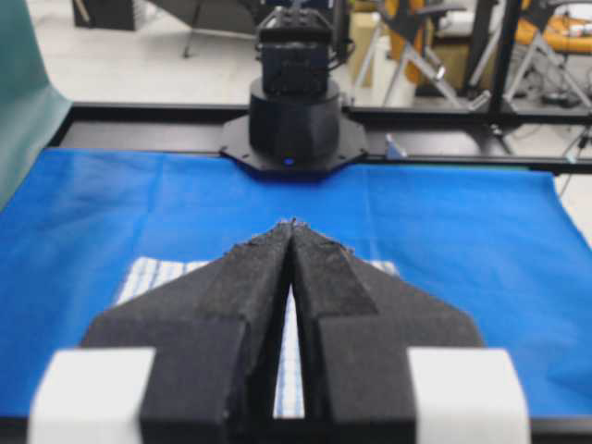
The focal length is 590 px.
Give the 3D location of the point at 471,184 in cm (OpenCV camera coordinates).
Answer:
(25.3, -4.6, 80.3)

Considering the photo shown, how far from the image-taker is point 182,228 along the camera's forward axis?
68.9 cm

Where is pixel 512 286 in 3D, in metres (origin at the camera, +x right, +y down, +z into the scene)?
(0.042, 0.013, 0.109)

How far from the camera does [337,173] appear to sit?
0.818 metres

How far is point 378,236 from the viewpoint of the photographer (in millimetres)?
687

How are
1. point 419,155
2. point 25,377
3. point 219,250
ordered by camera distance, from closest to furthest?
point 25,377 → point 219,250 → point 419,155

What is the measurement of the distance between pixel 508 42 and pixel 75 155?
2.280 ft

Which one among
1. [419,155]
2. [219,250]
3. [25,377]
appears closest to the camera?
[25,377]

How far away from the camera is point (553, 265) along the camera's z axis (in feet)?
2.135

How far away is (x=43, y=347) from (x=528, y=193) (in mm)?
784

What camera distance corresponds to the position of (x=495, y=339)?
10.7 cm

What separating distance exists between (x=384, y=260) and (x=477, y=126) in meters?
0.441

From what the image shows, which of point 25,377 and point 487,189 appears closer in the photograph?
point 25,377

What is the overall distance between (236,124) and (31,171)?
11.88 inches

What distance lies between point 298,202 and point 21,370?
662mm

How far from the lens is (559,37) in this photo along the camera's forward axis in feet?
9.637

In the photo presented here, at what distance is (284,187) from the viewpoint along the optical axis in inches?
30.77

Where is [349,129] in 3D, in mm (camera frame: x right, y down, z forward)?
(97, -135, 899)

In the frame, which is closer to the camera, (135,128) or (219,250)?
(219,250)

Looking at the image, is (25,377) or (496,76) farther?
(496,76)

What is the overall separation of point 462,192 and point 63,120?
612mm

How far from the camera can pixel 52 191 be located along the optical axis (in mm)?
749

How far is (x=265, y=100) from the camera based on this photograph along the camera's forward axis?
2.555 feet
